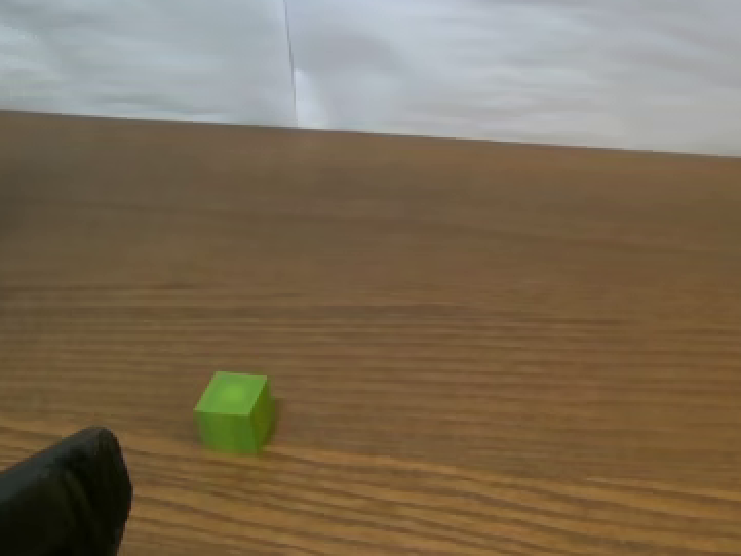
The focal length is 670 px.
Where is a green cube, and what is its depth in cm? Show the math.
Pixel: (235, 409)
Endpoints: (234, 374), (234, 452)
Size in the image = 452 - 374 = 78 px
True size ~ 3.6 cm
Depth = focal length * true size / size in the image = 670 * 3.6 / 78 = 30.9 cm
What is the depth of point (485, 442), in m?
0.325
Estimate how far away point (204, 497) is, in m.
0.294
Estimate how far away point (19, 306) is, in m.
0.413
